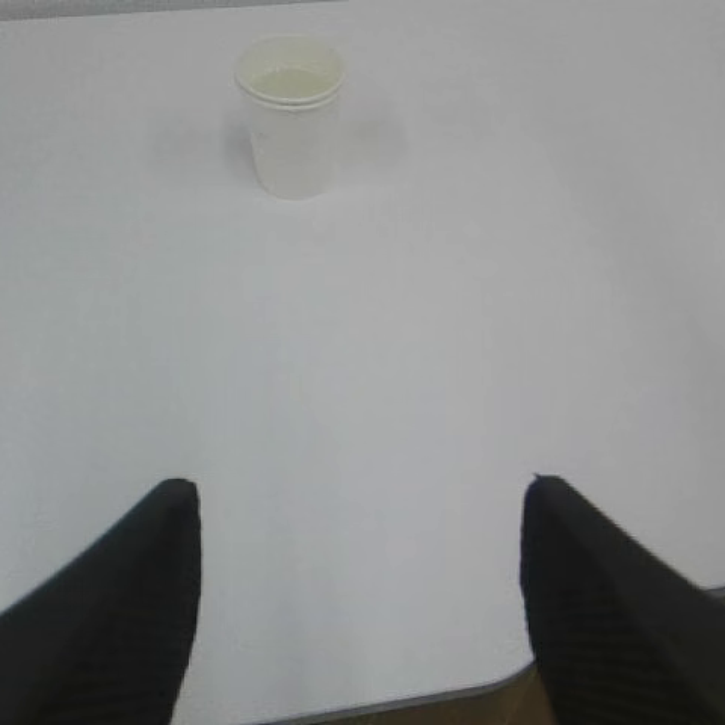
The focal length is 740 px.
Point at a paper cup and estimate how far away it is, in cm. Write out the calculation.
Pixel: (292, 115)
Endpoints: (289, 37), (289, 198)
Span in the image = 198 − 37 = 161 px
True span ≈ 10.4 cm
Depth = focal length × true span / span in the image = 740 × 10.4 / 161 = 47.8 cm
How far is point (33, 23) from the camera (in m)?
0.644
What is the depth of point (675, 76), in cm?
61.6
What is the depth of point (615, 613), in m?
0.084
